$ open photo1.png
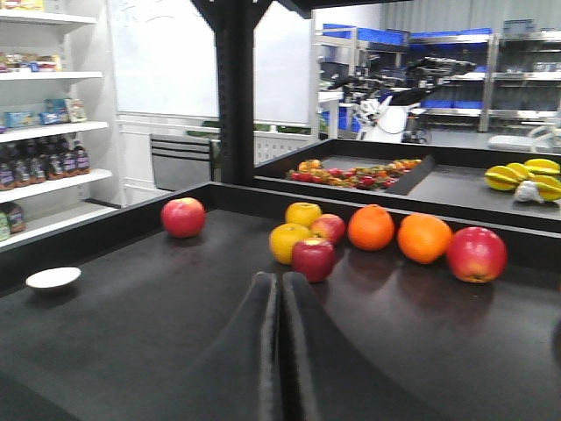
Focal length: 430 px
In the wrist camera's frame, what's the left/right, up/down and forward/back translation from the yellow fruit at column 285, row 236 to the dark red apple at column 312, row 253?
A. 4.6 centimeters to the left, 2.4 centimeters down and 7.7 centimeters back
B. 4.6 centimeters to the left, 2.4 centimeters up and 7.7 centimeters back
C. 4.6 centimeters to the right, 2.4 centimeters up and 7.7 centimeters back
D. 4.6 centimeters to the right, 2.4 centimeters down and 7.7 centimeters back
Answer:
D.
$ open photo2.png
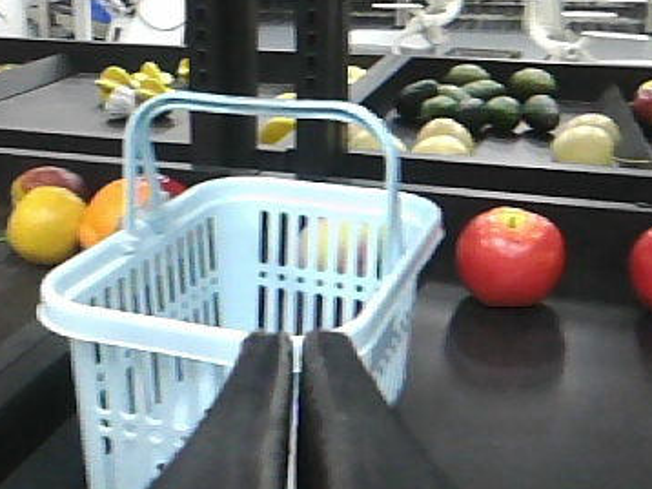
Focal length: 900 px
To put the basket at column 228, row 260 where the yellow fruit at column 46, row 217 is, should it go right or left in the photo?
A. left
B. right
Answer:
A.
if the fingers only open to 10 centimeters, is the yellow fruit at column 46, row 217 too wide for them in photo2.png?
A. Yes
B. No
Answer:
B.
